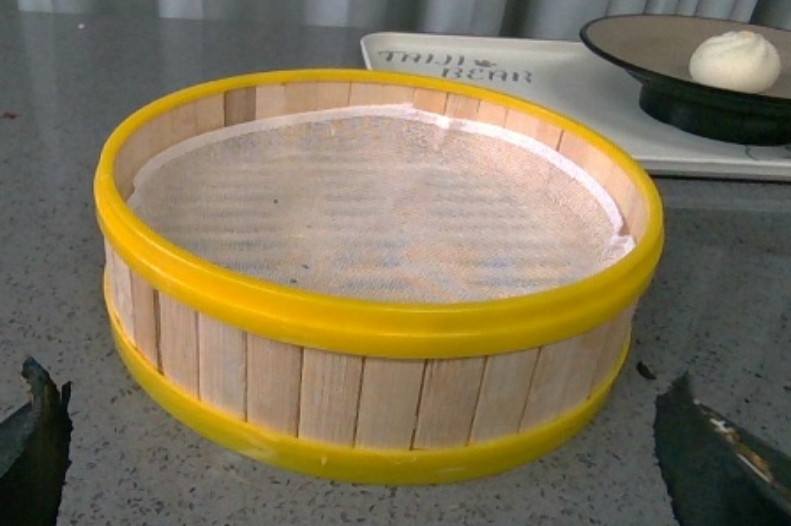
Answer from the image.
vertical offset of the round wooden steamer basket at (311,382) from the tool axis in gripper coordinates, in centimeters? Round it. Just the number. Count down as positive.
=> 6
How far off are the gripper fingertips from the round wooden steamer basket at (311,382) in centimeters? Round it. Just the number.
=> 10
